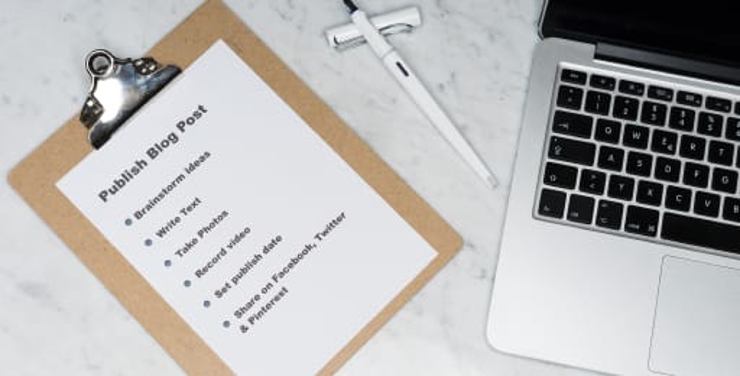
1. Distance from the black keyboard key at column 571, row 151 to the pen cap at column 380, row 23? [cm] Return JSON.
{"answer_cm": 15.1}
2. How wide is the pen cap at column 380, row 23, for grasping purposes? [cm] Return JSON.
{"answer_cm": 1.2}
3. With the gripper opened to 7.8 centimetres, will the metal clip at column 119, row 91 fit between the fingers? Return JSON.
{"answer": true}
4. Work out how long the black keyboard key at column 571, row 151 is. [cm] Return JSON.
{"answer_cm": 3.0}
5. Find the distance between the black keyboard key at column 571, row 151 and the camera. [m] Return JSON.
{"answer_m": 0.845}
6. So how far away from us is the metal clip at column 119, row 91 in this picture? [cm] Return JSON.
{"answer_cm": 85.6}
